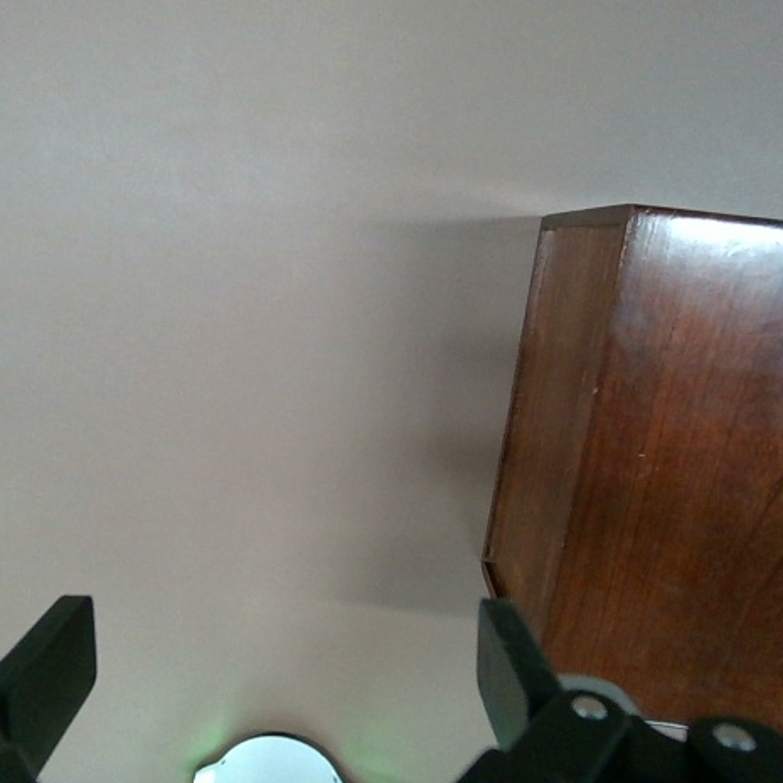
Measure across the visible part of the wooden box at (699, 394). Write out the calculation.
Real size ≈ 33.8 cm
Opposite edges: (663, 718), (719, 216)
Apparent size = √((719 − 663)² + (718 − 216)²) = 505 px
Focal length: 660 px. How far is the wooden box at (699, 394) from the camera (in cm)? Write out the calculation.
Depth = focal length × real size ÷ apparent size = 660 × 33.8 ÷ 505 = 44.2 cm
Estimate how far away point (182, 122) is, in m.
0.591
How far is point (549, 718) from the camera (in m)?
0.102
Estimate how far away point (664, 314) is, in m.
0.393
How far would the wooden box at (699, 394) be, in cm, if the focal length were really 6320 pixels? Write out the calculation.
Depth = focal length × real size ÷ apparent size = 6320 × 33.8 ÷ 505 = 423.0 cm
